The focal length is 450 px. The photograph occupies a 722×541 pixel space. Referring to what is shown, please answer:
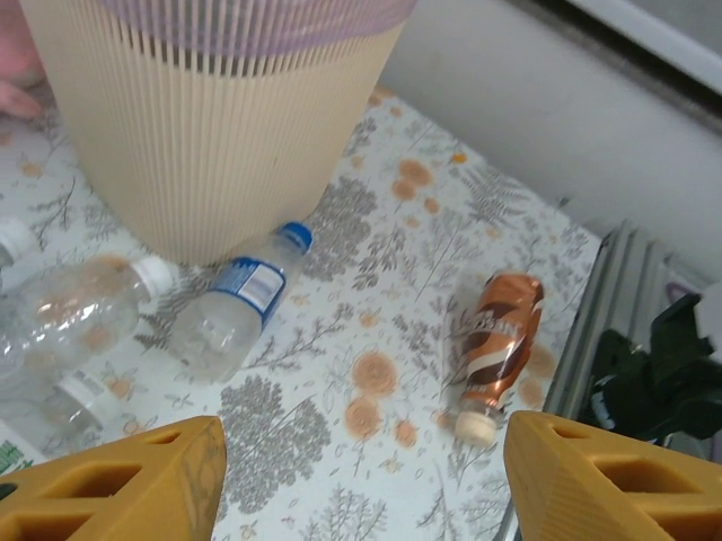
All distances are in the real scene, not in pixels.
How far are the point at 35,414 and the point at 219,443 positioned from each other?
0.909ft

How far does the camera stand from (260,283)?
0.335 meters

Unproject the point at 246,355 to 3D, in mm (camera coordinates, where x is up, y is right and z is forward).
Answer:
(-63, -81, 330)

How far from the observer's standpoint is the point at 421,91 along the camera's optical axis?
77.1cm

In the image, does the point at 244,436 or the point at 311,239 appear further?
the point at 311,239

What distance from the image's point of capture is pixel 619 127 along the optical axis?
2.090ft

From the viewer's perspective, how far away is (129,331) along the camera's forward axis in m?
0.340

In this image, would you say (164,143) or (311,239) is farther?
(311,239)

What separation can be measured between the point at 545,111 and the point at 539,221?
0.210m

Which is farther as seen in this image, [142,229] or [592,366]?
[592,366]

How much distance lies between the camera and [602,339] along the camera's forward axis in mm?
497

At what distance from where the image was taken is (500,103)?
2.336ft

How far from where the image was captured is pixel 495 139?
2.464ft

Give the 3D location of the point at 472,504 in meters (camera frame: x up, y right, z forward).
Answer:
(-0.185, 0.092, 0.348)

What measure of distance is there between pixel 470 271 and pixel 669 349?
0.651ft

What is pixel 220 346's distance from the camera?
31.1 centimetres

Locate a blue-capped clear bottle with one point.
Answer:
(239, 302)

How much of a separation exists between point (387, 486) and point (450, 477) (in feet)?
0.183
